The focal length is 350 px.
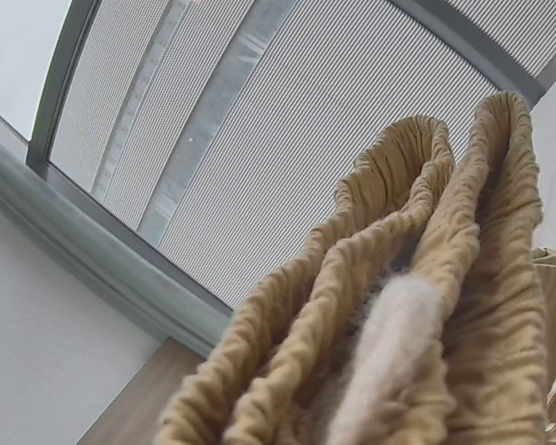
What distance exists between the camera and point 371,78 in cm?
109.7

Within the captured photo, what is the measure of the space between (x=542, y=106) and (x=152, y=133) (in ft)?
4.555

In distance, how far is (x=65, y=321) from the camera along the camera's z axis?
1377 mm

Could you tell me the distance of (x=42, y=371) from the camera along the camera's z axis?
1.143m

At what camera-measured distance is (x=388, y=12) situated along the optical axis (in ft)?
3.318

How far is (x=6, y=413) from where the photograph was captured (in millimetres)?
934

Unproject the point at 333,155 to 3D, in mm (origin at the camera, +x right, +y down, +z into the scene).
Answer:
(194, -239, 1217)

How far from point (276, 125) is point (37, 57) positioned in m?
1.291

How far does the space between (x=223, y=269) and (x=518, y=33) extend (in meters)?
1.408

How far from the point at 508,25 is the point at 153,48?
1242mm

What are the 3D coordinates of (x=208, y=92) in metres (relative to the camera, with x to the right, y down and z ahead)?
(-0.266, -0.496, 1.284)

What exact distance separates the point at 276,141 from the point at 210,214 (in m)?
0.429

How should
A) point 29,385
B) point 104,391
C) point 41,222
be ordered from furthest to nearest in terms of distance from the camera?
point 41,222
point 104,391
point 29,385

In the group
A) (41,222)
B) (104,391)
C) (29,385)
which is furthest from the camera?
(41,222)

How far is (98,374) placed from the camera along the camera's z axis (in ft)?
4.179

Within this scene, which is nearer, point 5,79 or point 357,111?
point 357,111

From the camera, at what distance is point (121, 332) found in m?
1.497

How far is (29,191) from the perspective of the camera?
143.2 cm

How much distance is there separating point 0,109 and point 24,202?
0.703 meters

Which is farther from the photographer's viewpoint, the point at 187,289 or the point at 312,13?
the point at 187,289

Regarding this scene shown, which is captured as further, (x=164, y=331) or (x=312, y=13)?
(x=164, y=331)

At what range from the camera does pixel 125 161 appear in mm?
1505

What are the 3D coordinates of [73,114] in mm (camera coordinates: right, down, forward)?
(-973, -527, 1499)
